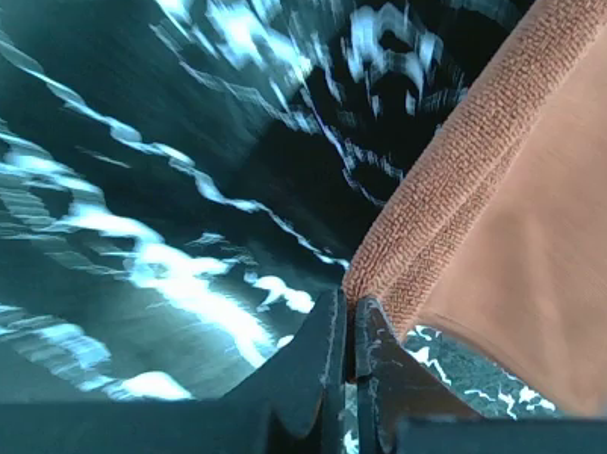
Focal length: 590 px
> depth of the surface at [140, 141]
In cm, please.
~24.7 centimetres
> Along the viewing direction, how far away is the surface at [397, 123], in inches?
~10.4 inches
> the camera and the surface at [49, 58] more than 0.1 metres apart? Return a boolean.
true
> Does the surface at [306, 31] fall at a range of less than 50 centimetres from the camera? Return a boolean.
true
